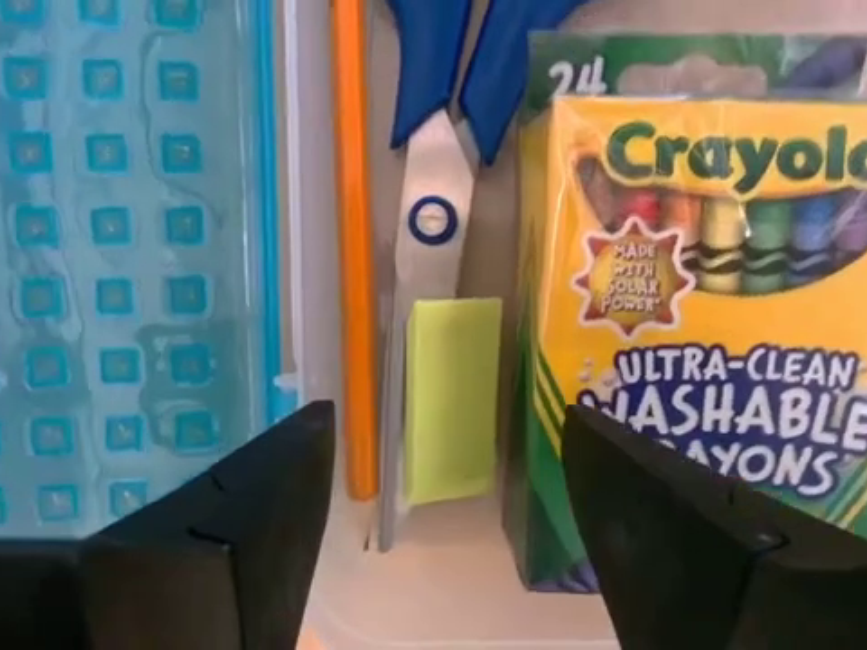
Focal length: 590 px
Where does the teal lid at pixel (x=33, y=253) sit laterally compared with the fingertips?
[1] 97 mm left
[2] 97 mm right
1
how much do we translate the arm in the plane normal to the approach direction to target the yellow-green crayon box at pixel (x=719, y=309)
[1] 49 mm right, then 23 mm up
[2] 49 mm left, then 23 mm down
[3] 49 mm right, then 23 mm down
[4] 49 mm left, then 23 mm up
1
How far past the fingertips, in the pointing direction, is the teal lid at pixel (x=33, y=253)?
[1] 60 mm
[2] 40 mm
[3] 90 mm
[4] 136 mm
2
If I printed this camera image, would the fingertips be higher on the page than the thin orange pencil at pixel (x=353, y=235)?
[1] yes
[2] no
2
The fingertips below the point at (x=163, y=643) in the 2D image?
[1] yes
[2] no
2
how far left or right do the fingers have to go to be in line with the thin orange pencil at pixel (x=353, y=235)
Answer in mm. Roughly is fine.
20 mm left
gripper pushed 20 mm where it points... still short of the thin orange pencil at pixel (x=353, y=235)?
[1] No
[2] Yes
2
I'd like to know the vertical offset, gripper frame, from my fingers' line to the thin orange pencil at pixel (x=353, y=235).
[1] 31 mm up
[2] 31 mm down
1
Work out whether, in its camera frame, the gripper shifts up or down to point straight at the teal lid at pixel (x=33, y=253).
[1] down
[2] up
2
